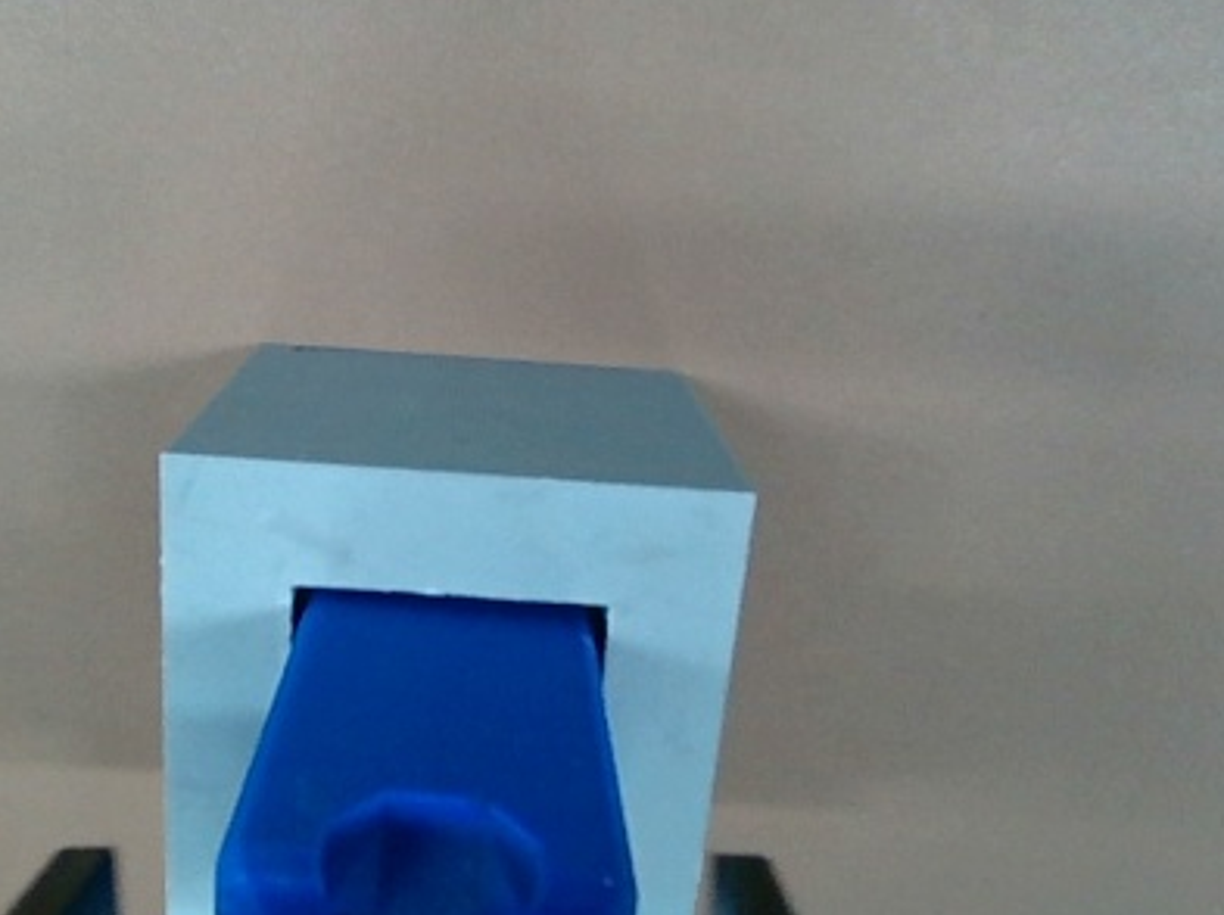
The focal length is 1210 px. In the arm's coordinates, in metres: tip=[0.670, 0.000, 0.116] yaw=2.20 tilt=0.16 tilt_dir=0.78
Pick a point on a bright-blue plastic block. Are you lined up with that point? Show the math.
Bright-blue plastic block: pixel (422, 860)
Spot straight below the gripper: (434, 868)
Gap right in the image: about -0.001 m
Gap up in the image: about 0.009 m
Image right, in the arm's axes = (cos(yaw), sin(yaw)) = (cos(2.20), sin(2.20)) = (-0.589, 0.808)
Image up, in the arm's axes = (-sin(yaw), cos(yaw)) = (-0.808, -0.589)
Move = gap right * image right + gap up * image up = -0.001 * (-0.589, 0.808) + 0.009 * (-0.808, -0.589) = (-0.007, -0.006) m
Target = tip + move = (0.670, 0.000) + (-0.007, -0.006) = (0.663, -0.006) m
Distance to move = sqrt((-0.007)^2 + (-0.006)^2) = 0.009 m
Lined up (within 0.02 m)? 0.009 < 0.02, so yes
